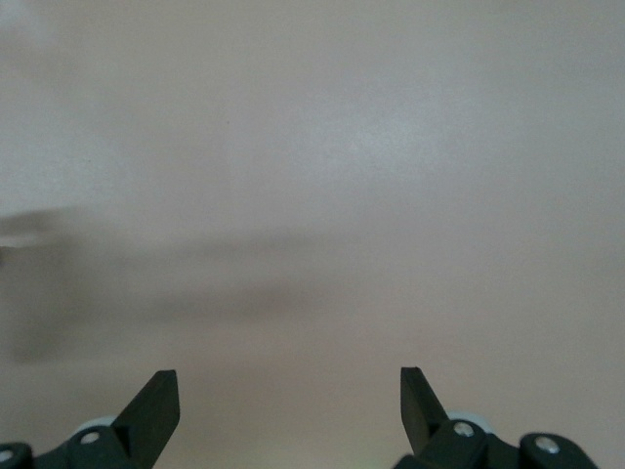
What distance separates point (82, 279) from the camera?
25.4 inches
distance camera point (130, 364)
26.2 inches
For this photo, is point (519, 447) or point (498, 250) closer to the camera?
point (519, 447)
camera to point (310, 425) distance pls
26.7 inches
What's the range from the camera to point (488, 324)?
25.4 inches
